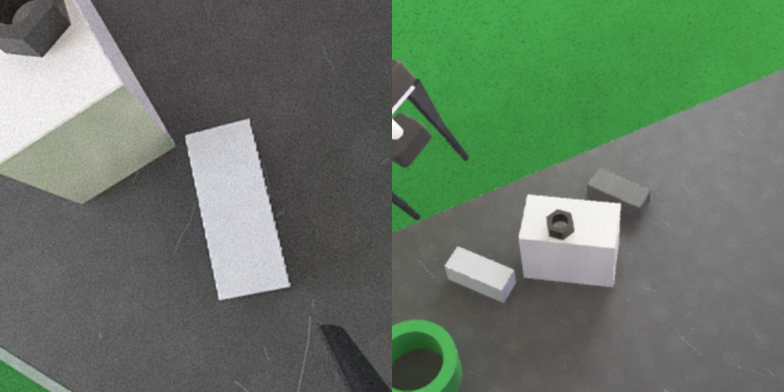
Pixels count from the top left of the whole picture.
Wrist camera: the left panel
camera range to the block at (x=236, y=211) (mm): 250
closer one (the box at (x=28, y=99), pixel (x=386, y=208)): box at (x=28, y=99)
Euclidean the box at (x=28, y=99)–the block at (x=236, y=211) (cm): 11
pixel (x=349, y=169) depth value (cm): 28
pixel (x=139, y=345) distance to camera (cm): 28
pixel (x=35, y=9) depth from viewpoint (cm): 19
